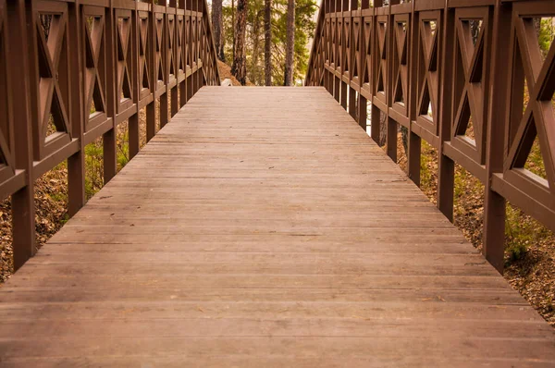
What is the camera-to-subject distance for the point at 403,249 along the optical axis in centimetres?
380

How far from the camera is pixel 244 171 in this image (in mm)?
5637

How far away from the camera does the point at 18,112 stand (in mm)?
3438

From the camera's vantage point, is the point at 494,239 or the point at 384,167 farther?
the point at 384,167

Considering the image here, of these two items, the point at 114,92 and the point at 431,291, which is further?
the point at 114,92

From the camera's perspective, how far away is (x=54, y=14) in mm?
3979

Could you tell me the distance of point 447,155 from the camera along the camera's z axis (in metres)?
4.52

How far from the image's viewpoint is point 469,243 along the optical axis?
3854 millimetres

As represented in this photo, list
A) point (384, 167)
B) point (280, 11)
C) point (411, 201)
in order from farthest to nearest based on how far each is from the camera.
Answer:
1. point (280, 11)
2. point (384, 167)
3. point (411, 201)

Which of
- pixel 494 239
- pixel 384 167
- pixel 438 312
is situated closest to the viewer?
pixel 438 312

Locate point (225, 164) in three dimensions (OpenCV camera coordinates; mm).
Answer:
(-403, -153, 5891)

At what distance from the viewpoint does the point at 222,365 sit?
8.17ft

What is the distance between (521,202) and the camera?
319 centimetres

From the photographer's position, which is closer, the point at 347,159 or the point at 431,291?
the point at 431,291

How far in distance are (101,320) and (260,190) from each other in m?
2.33

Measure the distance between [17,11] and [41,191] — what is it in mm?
4856

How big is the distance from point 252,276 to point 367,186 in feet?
6.54

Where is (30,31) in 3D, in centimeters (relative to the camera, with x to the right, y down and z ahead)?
(-115, -71, 355)

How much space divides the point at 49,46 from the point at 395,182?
252cm

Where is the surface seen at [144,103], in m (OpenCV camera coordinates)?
(-1.15, -0.70, 6.61)

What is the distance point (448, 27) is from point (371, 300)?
6.69 ft

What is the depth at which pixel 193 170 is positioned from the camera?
5.65 m

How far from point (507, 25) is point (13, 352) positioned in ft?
8.09
